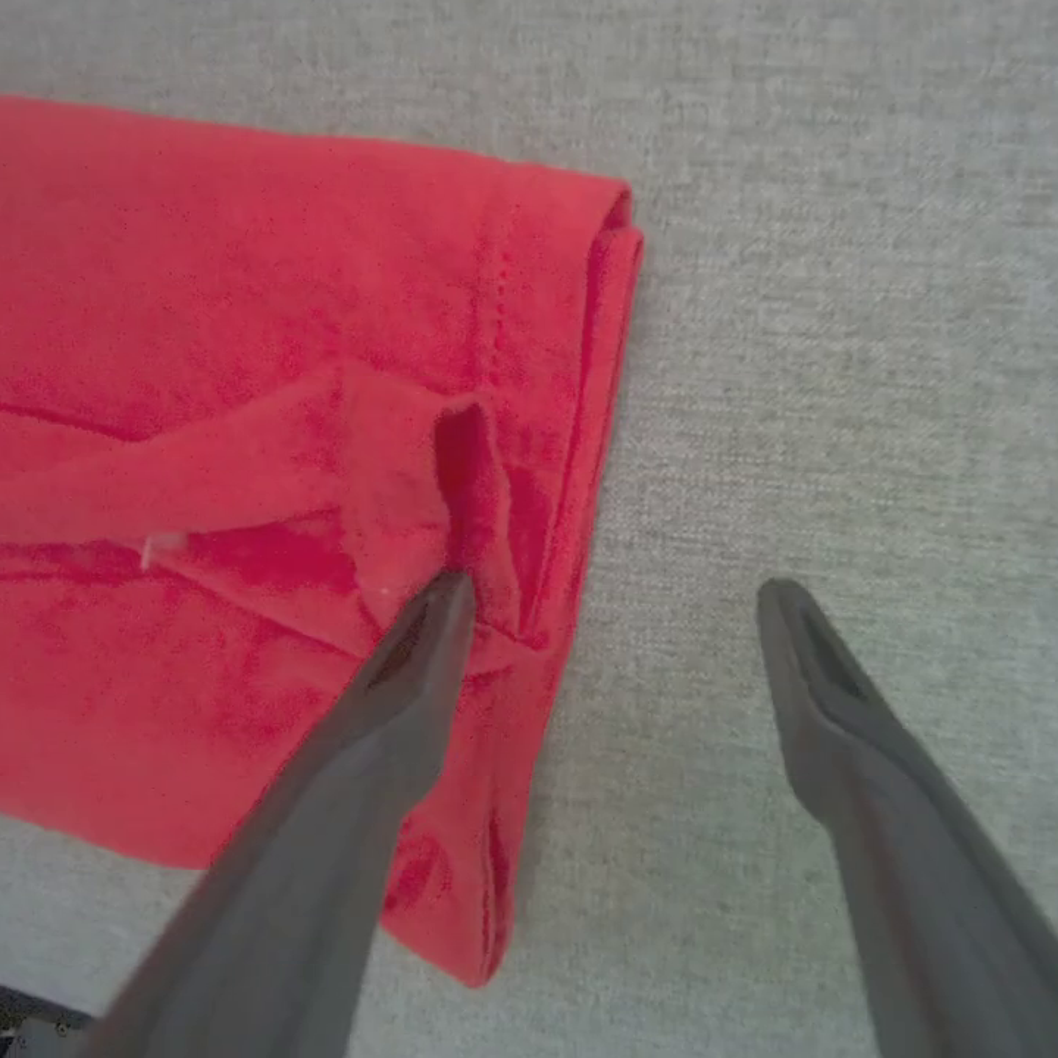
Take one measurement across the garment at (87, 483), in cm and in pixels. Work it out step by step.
Physical size ~ 13.0 cm
Edge pixels: (28, 820), (152, 118)
Size in the image = sqrt((152 - 28)**2 + (820 - 118)**2) = 713 px
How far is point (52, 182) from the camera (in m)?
0.119
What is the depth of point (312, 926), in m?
0.061
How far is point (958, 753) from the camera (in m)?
0.107
